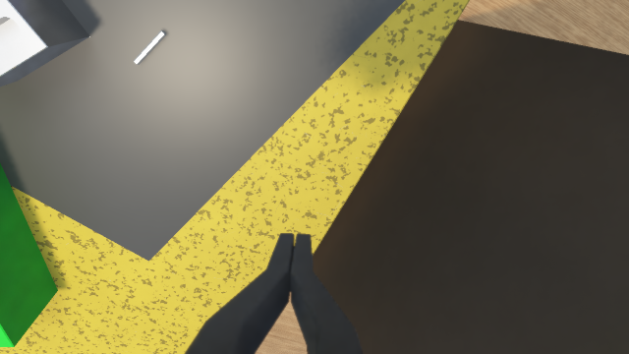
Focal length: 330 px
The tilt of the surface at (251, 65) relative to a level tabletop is 0°.
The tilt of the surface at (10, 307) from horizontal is 90°.
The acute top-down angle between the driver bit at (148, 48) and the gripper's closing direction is 41°.
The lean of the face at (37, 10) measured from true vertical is 0°.
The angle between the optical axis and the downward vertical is 30°.
